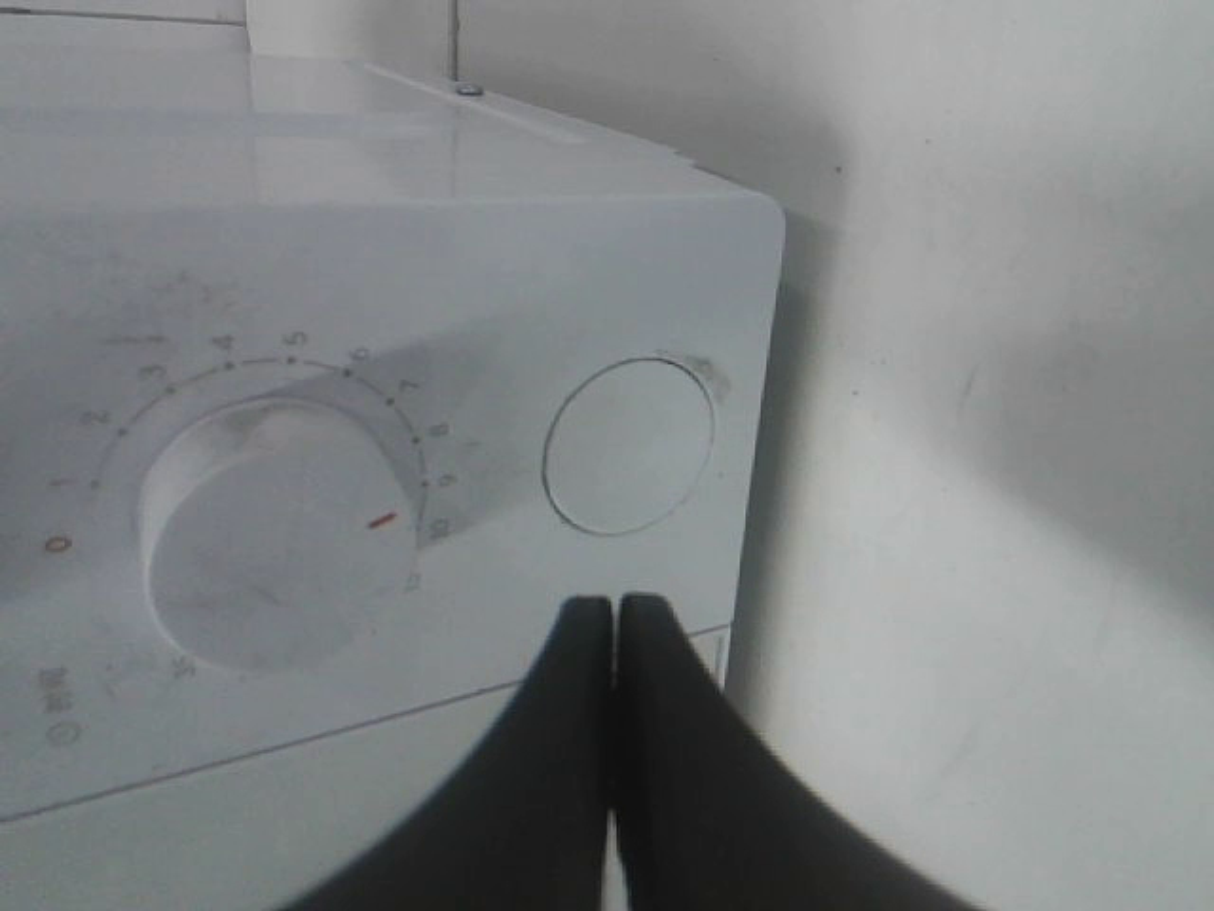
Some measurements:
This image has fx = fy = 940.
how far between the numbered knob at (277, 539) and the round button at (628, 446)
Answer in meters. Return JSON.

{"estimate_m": 0.069}

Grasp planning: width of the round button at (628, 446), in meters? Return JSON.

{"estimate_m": 0.038}

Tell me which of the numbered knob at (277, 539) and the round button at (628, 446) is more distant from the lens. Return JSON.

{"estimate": "round button"}

